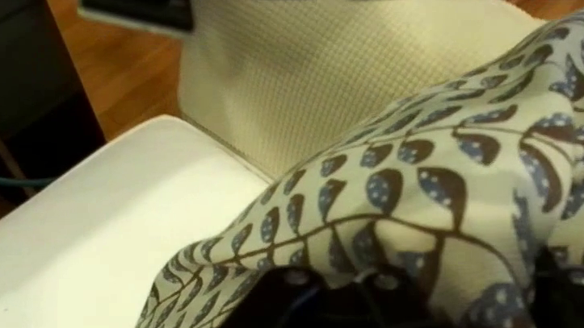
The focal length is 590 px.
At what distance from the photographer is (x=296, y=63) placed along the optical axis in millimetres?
579

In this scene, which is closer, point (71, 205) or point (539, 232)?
point (539, 232)

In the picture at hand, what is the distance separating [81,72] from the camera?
1339mm

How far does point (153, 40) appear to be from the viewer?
1408mm

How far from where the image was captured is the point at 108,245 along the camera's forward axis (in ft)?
1.950

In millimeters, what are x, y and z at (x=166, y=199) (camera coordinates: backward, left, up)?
(-627, 126, -37)

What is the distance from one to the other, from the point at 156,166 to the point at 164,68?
0.745 metres

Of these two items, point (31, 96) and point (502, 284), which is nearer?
point (502, 284)

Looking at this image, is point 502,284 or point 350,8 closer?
point 502,284

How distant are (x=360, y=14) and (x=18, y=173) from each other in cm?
43.6

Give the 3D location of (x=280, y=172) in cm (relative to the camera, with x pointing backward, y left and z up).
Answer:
(-65.1, 1.1, -0.9)

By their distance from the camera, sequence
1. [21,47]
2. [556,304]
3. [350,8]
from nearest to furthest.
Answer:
[556,304], [350,8], [21,47]

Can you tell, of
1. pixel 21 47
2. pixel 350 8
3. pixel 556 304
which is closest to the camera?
pixel 556 304

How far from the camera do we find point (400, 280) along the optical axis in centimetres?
12.3

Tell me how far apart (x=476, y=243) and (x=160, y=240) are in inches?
20.00

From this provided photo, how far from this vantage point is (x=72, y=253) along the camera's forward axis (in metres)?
0.588

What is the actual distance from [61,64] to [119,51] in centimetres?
74.5

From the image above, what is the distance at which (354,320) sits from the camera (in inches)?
4.31

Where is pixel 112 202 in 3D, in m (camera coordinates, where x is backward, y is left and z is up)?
(-0.624, 0.177, -0.040)

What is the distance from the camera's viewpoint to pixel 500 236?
120 millimetres

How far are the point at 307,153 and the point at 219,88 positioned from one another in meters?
0.129

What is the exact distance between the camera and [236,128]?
671mm
